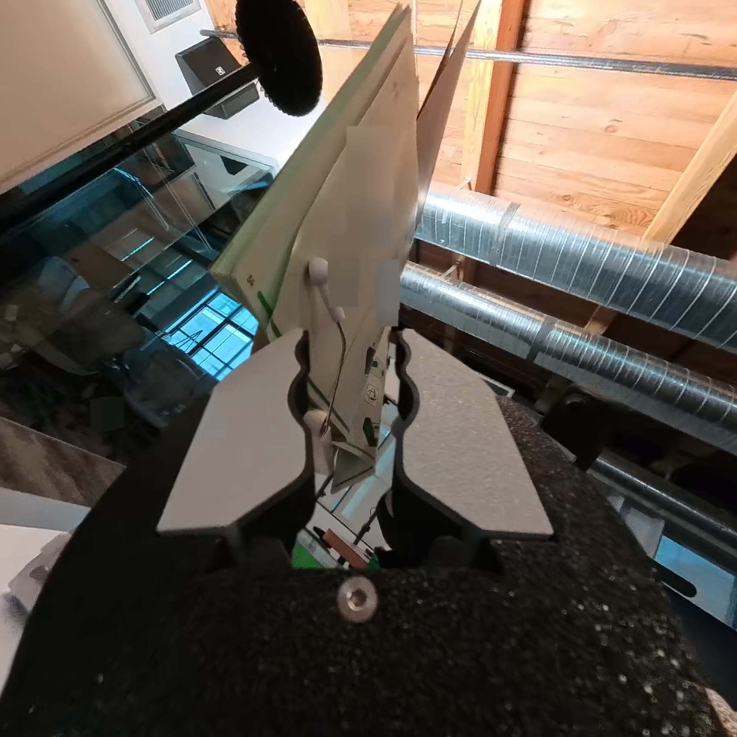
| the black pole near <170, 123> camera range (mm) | 1060 |
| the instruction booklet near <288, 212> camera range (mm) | 115 |
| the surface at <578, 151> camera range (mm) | 2316 |
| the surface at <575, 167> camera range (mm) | 2398 |
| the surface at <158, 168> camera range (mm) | 3083 |
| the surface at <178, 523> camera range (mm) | 62 |
